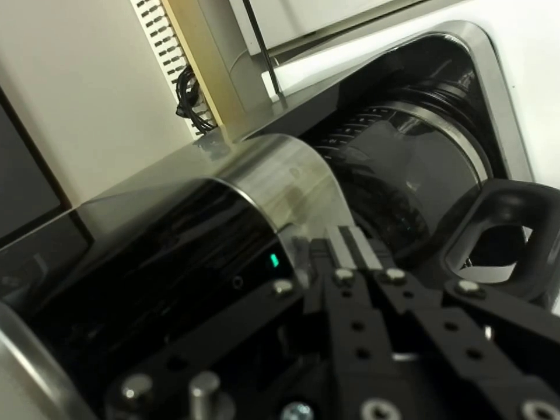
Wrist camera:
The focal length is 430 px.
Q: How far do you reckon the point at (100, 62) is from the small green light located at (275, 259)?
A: around 48.7 cm
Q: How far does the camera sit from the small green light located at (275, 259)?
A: around 16.0 cm
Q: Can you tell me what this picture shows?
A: A black robot gripper is reaching toward a shiny black and silver appliance with a dark, handled container in it, seen at a tilted angle.
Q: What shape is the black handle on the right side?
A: It is a rounded loop with an opening through the middle.
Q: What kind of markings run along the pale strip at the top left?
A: It has a row of short, dark, evenly spaced slots.
